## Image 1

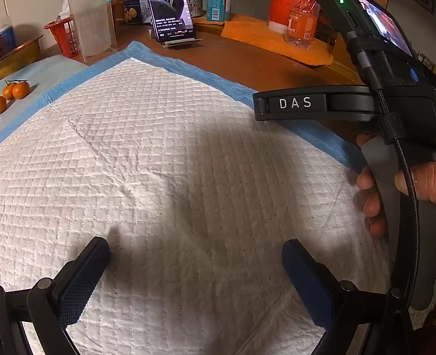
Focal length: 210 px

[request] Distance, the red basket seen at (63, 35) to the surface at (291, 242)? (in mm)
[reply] Around 495 millimetres.
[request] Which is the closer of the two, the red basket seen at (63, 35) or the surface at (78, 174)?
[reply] The surface at (78, 174).
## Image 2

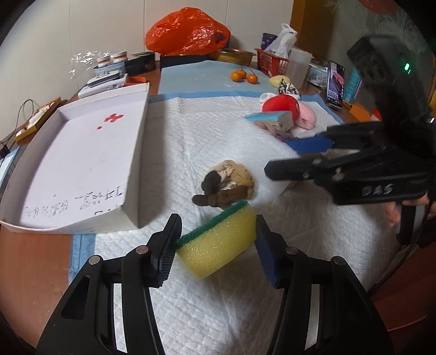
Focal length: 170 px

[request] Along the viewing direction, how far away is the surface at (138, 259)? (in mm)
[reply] Around 65 millimetres.
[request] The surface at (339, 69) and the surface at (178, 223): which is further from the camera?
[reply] The surface at (339, 69).
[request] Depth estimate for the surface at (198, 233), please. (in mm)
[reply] Around 95 millimetres.
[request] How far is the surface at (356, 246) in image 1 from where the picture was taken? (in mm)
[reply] Around 122 millimetres.
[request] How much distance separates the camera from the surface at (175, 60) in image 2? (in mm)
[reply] Around 467 millimetres.
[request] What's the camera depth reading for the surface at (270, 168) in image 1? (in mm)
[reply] Around 155 millimetres.
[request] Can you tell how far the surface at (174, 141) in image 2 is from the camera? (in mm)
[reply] Around 228 millimetres.
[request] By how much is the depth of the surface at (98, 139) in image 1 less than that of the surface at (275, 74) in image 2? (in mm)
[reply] 352 millimetres.
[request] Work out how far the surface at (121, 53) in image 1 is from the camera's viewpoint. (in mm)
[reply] Around 266 millimetres.
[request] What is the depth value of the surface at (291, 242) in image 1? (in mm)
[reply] Around 104 millimetres.
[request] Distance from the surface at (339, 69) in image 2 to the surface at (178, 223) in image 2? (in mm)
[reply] Around 659 millimetres.
